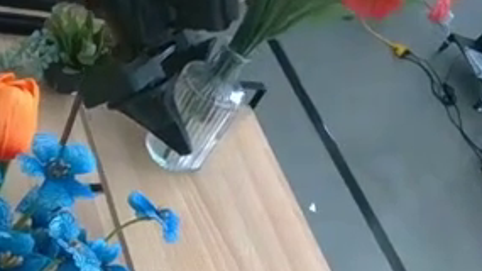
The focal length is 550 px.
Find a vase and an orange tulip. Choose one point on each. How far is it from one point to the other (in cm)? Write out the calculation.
Vase: at (205, 90), depth ≈ 47.3 cm
Orange tulip: at (2, 121), depth ≈ 26.8 cm
Offset across the image ≈ 10.2 cm
Depth offset = 47.3 - 26.8 = 20.5 cm
Total distance = √(offset across the image² + depth offset²) = √(10.2² + 20.5²) = 22.9 cm
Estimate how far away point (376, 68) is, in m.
3.102
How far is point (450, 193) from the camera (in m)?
2.693
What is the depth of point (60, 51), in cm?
64.7
